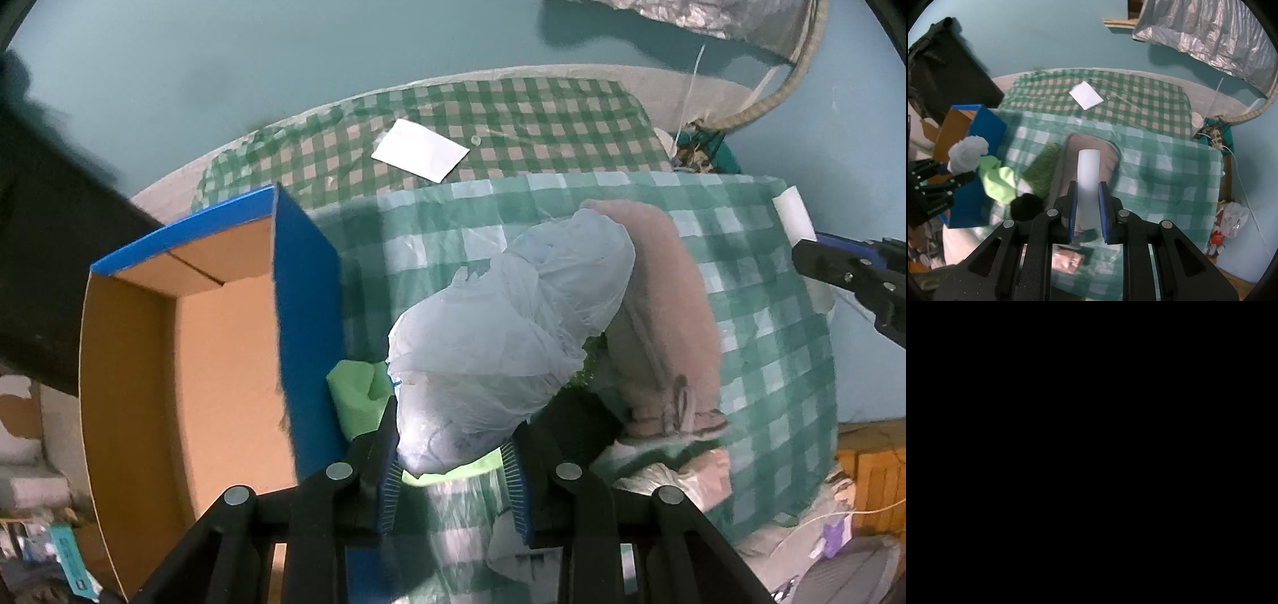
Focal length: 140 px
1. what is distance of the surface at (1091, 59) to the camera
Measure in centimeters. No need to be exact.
69 cm
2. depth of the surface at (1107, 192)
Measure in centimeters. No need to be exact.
10 cm
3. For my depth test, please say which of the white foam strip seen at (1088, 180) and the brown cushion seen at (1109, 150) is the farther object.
the brown cushion
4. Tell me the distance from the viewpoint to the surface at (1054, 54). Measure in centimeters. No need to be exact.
68 cm
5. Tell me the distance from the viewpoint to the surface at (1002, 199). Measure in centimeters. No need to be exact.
26 cm
